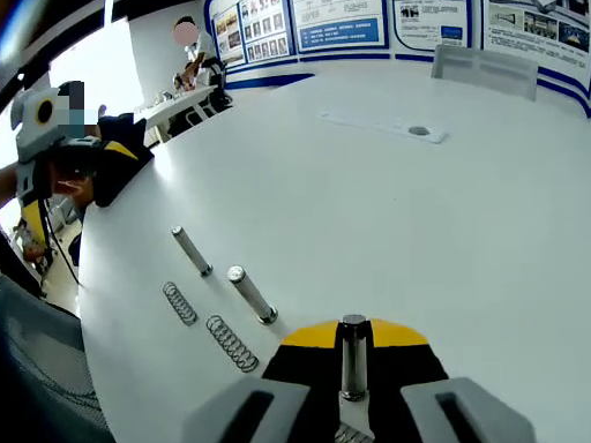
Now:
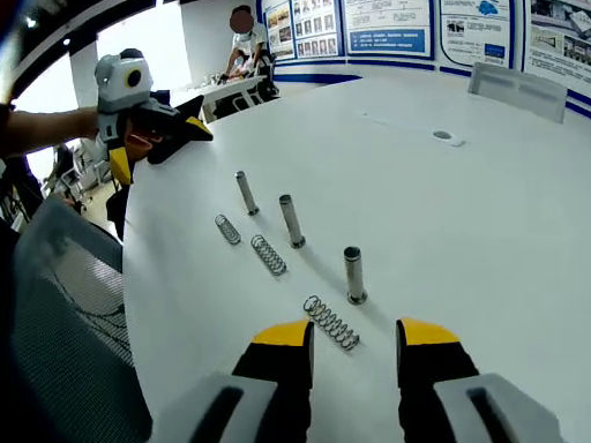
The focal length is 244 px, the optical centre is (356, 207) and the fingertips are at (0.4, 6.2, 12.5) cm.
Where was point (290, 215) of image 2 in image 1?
[246, 286]
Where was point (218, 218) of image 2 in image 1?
[165, 286]
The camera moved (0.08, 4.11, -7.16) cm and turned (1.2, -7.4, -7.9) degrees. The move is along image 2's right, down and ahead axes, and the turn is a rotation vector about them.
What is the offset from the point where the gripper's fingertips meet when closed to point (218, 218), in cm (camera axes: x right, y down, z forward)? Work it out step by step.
In image 1: (165, 286)
Lens distortion: too large to triangulate
Estimated depth: about 26.7 cm
Right of the camera: about -17.0 cm
Down from the camera: about 1.4 cm
Offset = (right, down, depth) - fingertips = (-17.0, 1.4, 26.7) - (0.4, 6.2, 12.5) = (-17.4, -4.8, 14.2) cm
If I closed now, would that point be between the fingertips? no
